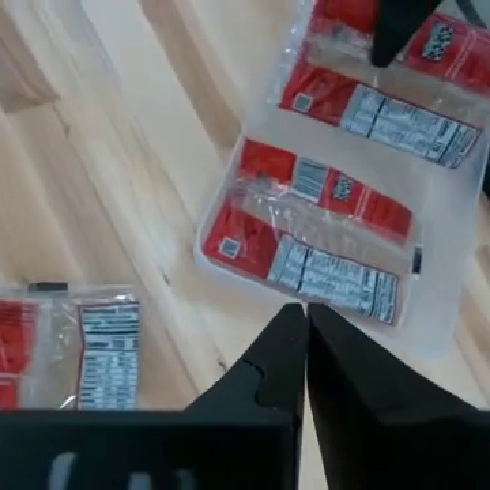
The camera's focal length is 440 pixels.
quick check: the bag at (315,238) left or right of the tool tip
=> With the gripper as reference, the bag at (315,238) sits to the right.
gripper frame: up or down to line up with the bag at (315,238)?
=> To aim directly at the bag at (315,238), the end effector must shift, in its own frame, down.
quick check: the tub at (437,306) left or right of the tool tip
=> With the gripper as reference, the tub at (437,306) sits to the right.
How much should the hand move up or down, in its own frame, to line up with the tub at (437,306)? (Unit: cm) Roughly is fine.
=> The up/down move of the end effector in its own frame that lines it up with the tub at (437,306) is 13 cm down.
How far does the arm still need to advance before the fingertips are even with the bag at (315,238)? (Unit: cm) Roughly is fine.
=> The fingertips would draw even with the bag at (315,238) after a forward move of 24 cm.
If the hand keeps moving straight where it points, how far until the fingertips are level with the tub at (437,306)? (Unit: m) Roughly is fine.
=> In the gripper's forward direction, the gap from the tips to the tub at (437,306) measures 0.24 m.
